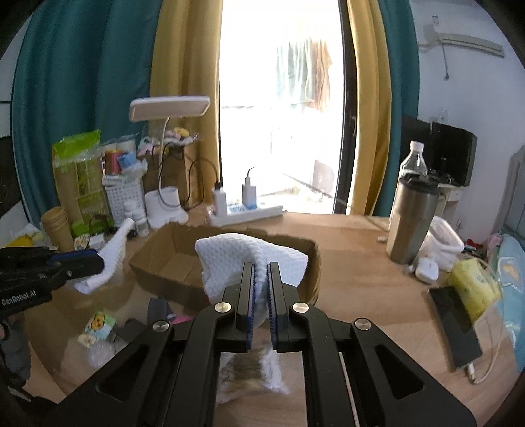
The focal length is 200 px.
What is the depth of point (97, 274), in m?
0.136
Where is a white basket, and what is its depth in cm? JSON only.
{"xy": [117, 194], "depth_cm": 41.1}
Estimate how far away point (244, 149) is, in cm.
192.5
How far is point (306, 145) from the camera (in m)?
1.685
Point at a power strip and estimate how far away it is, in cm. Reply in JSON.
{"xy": [238, 214], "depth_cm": 47.9}
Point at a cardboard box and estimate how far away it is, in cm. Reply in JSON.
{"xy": [166, 266], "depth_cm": 33.2}
